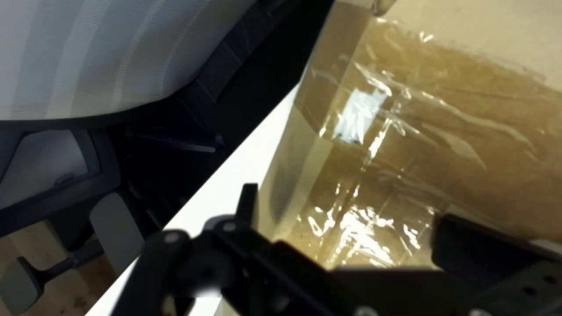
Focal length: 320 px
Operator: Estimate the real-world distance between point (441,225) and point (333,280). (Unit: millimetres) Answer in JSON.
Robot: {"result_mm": 92}
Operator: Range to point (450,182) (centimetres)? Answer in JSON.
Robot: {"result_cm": 16.3}
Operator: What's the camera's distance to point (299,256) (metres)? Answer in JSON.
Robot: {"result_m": 0.093}
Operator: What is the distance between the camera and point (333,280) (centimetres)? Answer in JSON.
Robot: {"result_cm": 8.1}
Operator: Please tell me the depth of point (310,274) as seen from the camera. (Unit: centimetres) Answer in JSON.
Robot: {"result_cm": 8.5}
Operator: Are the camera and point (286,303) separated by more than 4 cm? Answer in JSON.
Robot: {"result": true}
